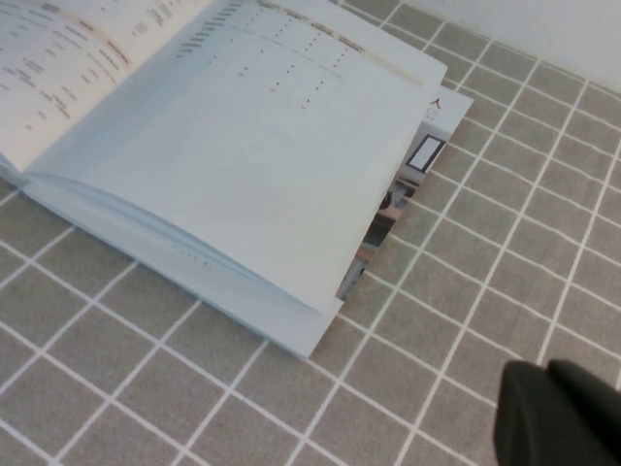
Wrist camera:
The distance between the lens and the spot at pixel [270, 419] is 32.2 cm.
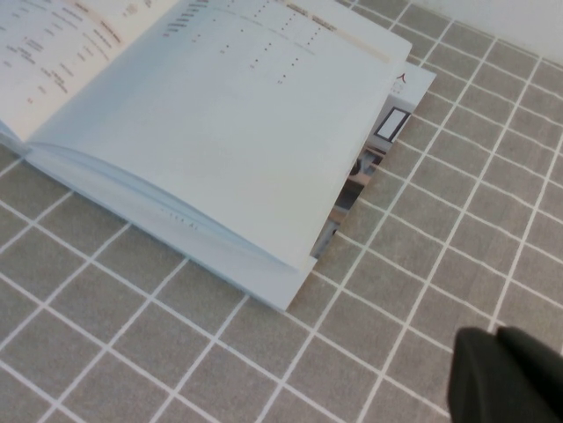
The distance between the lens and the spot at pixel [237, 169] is 38.3 cm.
